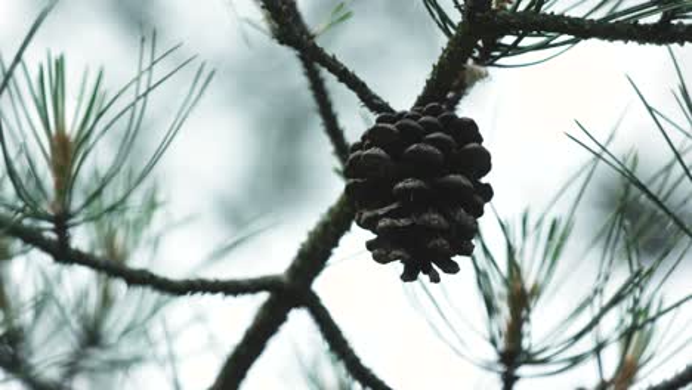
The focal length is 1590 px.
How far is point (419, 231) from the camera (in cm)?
48.0
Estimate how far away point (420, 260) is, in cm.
48.0
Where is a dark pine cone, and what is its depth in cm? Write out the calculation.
Pixel: (420, 188)
Edges: (414, 279), (420, 108)
Size in pixels = √((420 - 414)² + (279 - 108)²) = 171 px
Physical size ≈ 5.2 cm
Depth = focal length × physical size / size in pixels = 1590 × 5.2 / 171 = 48.4 cm
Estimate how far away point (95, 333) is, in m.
0.623
